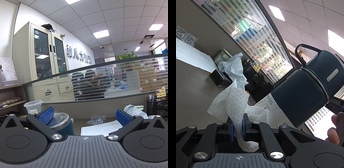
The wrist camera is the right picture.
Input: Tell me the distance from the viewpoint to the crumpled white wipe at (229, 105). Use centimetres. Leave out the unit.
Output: 12.3
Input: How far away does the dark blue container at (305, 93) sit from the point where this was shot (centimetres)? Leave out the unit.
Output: 14.8
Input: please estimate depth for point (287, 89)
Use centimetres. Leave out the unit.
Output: 16.0
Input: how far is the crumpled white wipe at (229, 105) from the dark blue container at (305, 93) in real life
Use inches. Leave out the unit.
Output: 3.5
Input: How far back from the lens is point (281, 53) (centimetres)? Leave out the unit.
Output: 77.1
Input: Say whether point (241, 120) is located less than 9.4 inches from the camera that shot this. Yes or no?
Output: yes
